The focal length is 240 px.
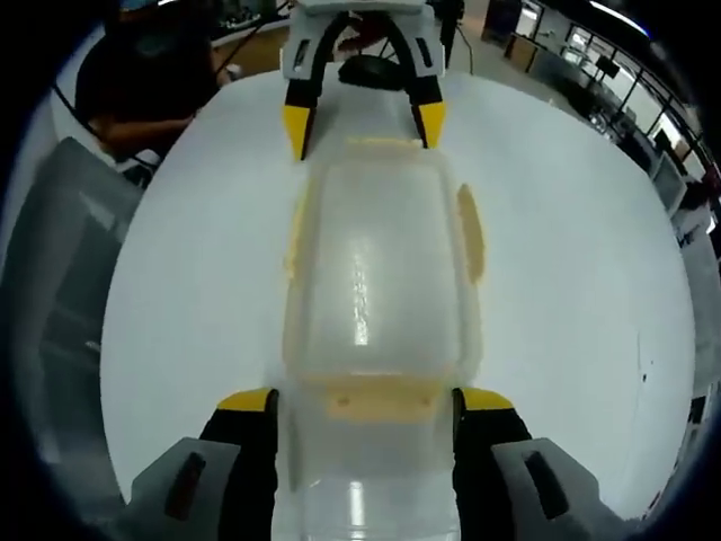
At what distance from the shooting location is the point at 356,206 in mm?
162

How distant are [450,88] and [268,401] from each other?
39.5cm

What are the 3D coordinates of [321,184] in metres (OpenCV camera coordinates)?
(-0.032, -0.071, 0.170)

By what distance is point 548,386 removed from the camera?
0.380 feet

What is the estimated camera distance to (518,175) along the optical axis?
0.181 m

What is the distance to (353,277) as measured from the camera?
0.143 metres

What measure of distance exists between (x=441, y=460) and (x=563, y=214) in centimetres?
23.5

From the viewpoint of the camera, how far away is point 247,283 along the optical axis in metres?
0.143

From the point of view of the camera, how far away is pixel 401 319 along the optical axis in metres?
0.134

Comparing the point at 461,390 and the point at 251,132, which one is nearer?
the point at 461,390

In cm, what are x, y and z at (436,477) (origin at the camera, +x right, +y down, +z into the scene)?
(4.3, 11.9, 10.0)

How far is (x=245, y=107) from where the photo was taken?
0.228 m

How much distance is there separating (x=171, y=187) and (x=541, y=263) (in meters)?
0.355

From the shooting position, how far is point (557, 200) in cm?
17.3

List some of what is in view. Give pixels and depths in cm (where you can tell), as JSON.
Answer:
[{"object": "container", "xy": [366, 271], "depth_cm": 14.5}, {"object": "chair", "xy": [69, 282]}, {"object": "seated person", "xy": [147, 78]}, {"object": "yellow latch", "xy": [377, 400], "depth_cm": 11.8}]

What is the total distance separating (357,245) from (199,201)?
0.498 feet

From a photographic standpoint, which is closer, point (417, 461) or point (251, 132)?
point (417, 461)

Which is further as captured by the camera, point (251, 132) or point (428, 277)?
point (251, 132)
